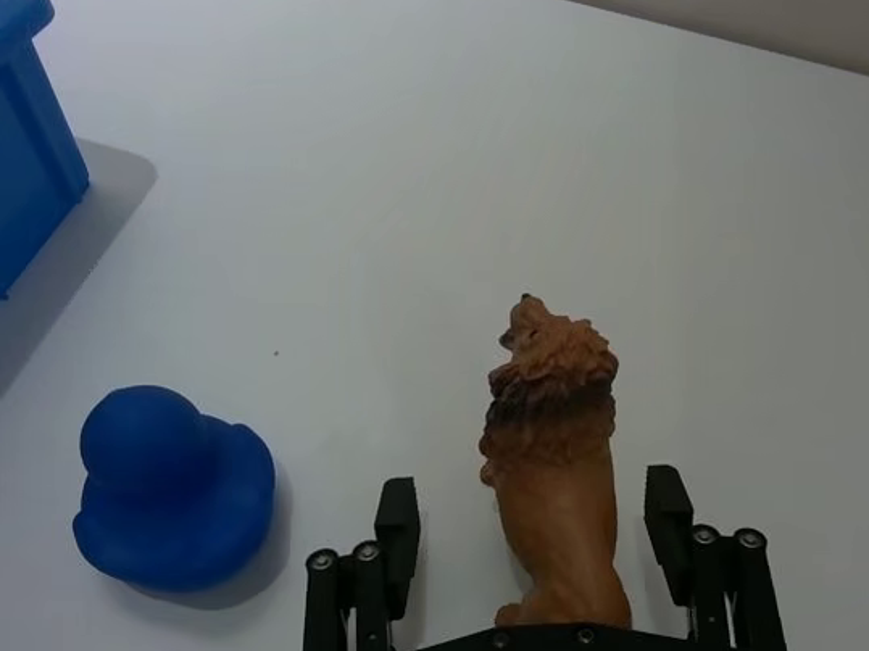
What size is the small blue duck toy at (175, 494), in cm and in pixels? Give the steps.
True size ~ 4.7 cm
Edge pixels: (166, 592), (184, 398)
Apparent size = sqrt((184 - 166)**2 + (592 - 398)**2) = 195 px
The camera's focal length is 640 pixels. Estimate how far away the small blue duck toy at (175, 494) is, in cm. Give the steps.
Depth = focal length * true size / apparent size = 640 * 4.7 / 195 = 15.4 cm
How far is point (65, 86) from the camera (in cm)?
27.1
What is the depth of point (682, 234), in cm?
28.3
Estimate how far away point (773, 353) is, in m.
0.251
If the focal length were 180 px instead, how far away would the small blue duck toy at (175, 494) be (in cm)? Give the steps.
Depth = focal length * true size / apparent size = 180 * 4.7 / 195 = 4.3 cm
